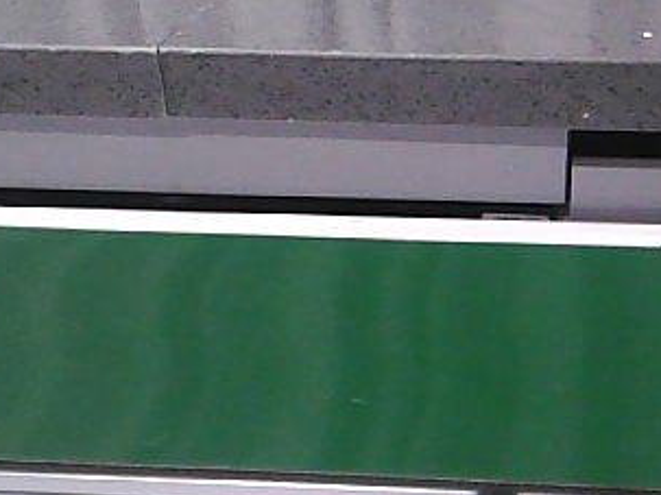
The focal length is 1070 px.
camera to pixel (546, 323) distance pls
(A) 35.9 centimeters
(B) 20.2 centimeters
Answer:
A
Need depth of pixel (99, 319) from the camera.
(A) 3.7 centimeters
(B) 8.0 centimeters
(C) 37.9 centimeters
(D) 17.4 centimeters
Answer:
C
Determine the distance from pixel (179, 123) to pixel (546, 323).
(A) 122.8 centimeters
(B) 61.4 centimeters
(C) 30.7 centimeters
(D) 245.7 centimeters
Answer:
C
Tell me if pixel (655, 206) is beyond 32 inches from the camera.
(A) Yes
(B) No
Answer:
B
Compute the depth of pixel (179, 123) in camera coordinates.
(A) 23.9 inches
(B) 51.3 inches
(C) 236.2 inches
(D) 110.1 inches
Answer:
A
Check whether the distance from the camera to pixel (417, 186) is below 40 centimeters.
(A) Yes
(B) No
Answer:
B
